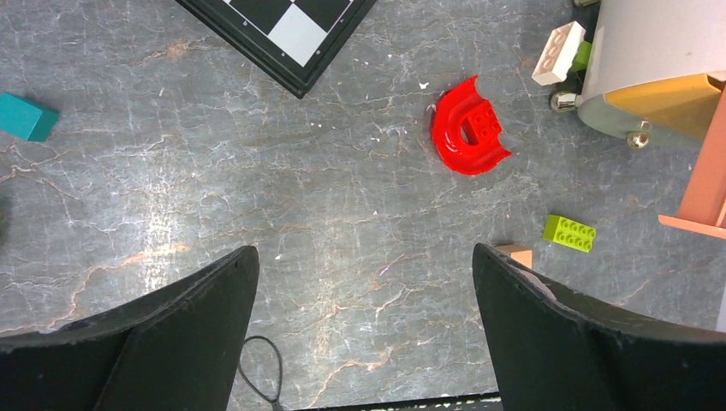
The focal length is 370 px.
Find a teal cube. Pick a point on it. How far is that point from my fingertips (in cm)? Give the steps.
Where the fingertips would meet: pixel (364, 253), depth ≈ 14.9 cm
Teal cube: pixel (28, 119), depth ≈ 26.0 cm
Forward = object depth - fingertip depth = 26.0 - 14.9 = 11.1 cm
Right of the fingertips ≈ -23.9 cm
Down from the fingertips ≈ -8.1 cm
Straight-line distance = √(forward² + right² + down²) = √(11.1² + (-23.9)² + (-8.1)²) = 27.6 cm
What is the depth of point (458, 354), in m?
0.440
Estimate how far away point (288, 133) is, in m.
0.345
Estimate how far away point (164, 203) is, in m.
0.318
